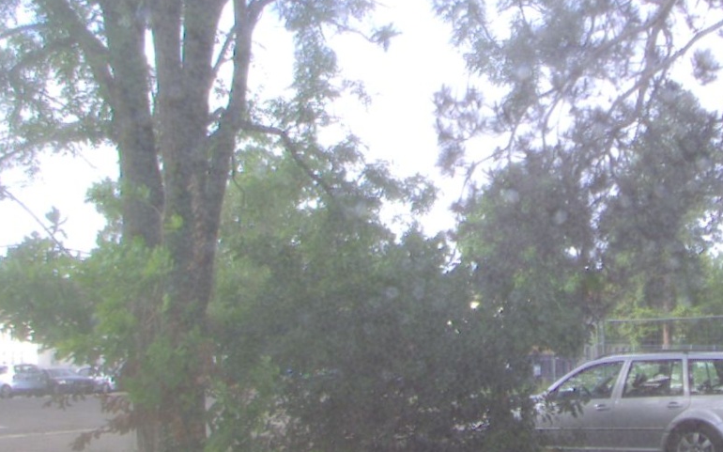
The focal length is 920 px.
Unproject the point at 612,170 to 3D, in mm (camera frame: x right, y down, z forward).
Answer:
(2143, -474, 7782)

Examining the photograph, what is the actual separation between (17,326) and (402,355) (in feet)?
12.3

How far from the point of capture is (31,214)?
5.03m

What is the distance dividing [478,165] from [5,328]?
3.98m

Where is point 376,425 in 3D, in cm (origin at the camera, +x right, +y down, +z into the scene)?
(14, 173, 835)

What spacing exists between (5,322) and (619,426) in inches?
305

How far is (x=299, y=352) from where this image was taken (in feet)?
23.9

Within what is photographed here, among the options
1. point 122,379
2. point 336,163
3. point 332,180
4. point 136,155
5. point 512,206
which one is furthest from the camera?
point 332,180

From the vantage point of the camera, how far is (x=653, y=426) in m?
10.2

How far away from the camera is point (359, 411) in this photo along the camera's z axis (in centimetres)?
839

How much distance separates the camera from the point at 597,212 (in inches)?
317

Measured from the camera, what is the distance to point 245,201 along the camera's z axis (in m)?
12.0

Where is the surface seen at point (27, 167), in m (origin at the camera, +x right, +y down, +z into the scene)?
(-2.99, -0.47, 9.27)

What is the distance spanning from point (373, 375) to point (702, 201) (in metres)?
3.35

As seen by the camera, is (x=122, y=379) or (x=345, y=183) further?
(x=345, y=183)

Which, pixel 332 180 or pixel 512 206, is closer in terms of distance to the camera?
pixel 512 206

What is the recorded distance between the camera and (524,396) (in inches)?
323

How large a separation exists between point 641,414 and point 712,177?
302cm

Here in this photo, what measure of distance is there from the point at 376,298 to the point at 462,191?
3.63 feet

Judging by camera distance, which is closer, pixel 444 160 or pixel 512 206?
pixel 444 160

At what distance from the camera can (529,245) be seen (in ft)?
27.1

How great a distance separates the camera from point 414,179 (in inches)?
453

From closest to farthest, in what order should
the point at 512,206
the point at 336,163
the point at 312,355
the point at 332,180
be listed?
the point at 312,355, the point at 512,206, the point at 336,163, the point at 332,180
